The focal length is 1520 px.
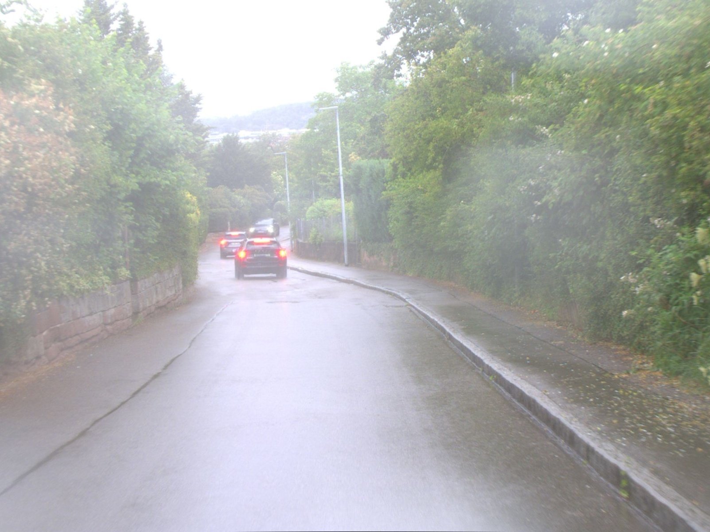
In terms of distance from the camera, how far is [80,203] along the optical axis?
1773 centimetres

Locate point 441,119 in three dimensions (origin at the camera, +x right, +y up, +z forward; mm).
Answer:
(2053, 3462, 35984)

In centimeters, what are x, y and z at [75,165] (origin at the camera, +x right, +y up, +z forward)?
(-297, 106, 1612)

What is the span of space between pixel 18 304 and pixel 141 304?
9204 millimetres

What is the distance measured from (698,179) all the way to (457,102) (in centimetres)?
2461

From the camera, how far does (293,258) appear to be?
53.2 m

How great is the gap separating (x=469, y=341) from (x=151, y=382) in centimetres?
634

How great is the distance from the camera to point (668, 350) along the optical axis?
15487 millimetres

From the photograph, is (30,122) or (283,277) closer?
(30,122)

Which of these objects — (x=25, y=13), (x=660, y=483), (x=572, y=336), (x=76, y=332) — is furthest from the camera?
(x=572, y=336)

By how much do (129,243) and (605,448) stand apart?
14.2 meters

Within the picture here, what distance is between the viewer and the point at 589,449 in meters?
10.5

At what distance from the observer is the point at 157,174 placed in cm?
2685

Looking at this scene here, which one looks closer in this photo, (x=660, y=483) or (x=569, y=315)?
(x=660, y=483)

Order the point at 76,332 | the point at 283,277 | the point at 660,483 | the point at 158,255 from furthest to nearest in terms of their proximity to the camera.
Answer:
the point at 283,277 → the point at 158,255 → the point at 76,332 → the point at 660,483

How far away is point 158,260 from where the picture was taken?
94.9ft

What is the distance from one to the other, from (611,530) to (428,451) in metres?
3.21

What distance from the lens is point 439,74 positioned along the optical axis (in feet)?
118

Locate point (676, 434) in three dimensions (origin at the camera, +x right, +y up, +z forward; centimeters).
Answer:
(231, -121, 1092)

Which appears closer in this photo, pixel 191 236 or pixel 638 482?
pixel 638 482

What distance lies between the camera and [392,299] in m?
38.9

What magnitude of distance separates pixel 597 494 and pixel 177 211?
2304 cm

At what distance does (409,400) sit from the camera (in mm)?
14994
